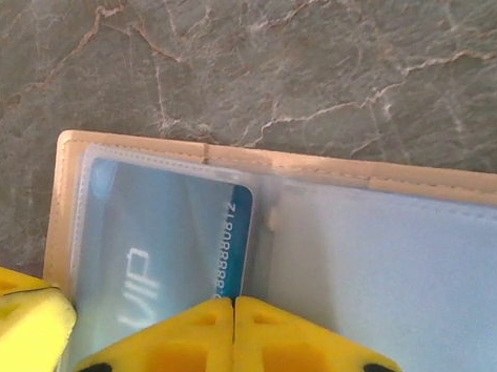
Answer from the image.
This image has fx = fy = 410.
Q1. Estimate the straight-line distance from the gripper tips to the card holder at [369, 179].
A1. 4.3 cm

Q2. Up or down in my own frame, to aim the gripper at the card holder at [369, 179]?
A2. up

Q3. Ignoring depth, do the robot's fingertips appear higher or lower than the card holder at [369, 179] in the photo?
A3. lower

